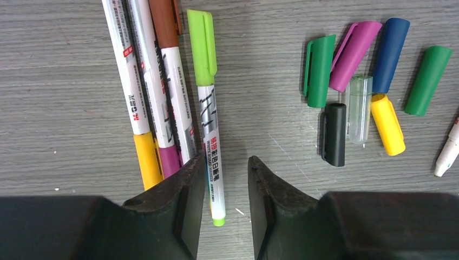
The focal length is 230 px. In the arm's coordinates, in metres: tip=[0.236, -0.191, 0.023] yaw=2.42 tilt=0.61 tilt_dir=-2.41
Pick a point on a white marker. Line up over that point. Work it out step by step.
White marker: at (450, 151)
Spot straight below the gripper: (224, 154)
Gap right in the image ≈ 0.157 m
Gap up in the image ≈ 0.001 m
Image right, in the arm's axes = (cos(yaw), sin(yaw)) = (cos(2.42), sin(2.42)) = (-0.751, 0.661)
Image up, in the arm's axes = (-sin(yaw), cos(yaw)) = (-0.661, -0.751)
Move = gap right × image right + gap up × image up = 0.157 × (-0.751, 0.661) + 0.001 × (-0.661, -0.751) = (-0.119, 0.103) m
Target = tip + move = (0.236, -0.191) + (-0.119, 0.103) = (0.117, -0.088) m
Length of the move = √((-0.119)² + 0.103²) = 0.157 m
Lined up before moving (within 0.02 m)? 0.157 ≥ 0.02, so no
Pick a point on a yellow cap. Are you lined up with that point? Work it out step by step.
Yellow cap: at (383, 112)
Spot straight below the gripper: (224, 154)
Gap right in the image ≈ 0.099 m
Gap up in the image ≈ 0.030 m
Image right, in the arm's axes = (cos(yaw), sin(yaw)) = (cos(2.42), sin(2.42)) = (-0.751, 0.661)
Image up, in the arm's axes = (-sin(yaw), cos(yaw)) = (-0.661, -0.751)
Move = gap right × image right + gap up × image up = 0.099 × (-0.751, 0.661) + 0.030 × (-0.661, -0.751) = (-0.094, 0.043) m
Target = tip + move = (0.236, -0.191) + (-0.094, 0.043) = (0.142, -0.148) m
Length of the move = √((-0.094)² + 0.043²) = 0.103 m
Lined up (within 0.02 m)? 0.103 ≥ 0.02, so no
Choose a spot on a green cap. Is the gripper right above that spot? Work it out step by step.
Green cap: at (437, 54)
Spot straight below the gripper: (224, 154)
Gap right in the image ≈ 0.125 m
Gap up in the image ≈ 0.064 m
Image right, in the arm's axes = (cos(yaw), sin(yaw)) = (cos(2.42), sin(2.42)) = (-0.751, 0.661)
Image up, in the arm's axes = (-sin(yaw), cos(yaw)) = (-0.661, -0.751)
Move = gap right × image right + gap up × image up = 0.125 × (-0.751, 0.661) + 0.064 × (-0.661, -0.751) = (-0.136, 0.035) m
Target = tip + move = (0.236, -0.191) + (-0.136, 0.035) = (0.100, -0.156) m
Length of the move = √((-0.136)² + 0.035²) = 0.140 m
Lined up (within 0.02 m)? 0.140 ≥ 0.02, so no
